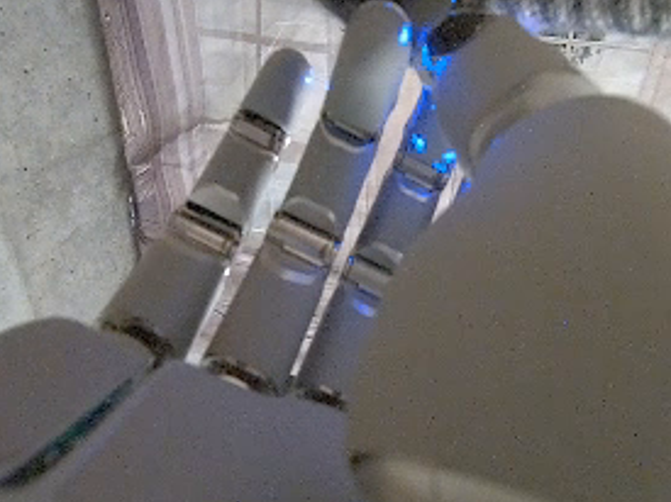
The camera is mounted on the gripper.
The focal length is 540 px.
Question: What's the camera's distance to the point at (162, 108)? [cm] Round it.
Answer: About 76 cm

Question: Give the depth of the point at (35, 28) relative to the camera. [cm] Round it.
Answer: About 68 cm

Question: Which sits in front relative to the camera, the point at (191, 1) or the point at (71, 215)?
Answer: The point at (191, 1)

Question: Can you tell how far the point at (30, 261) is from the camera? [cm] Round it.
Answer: About 73 cm

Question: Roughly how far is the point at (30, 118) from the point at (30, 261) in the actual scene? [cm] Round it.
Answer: About 17 cm

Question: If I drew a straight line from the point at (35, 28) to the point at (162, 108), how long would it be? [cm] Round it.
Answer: About 16 cm

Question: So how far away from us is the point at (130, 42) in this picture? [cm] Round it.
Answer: About 73 cm

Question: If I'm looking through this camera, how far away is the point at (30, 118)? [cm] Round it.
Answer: About 70 cm

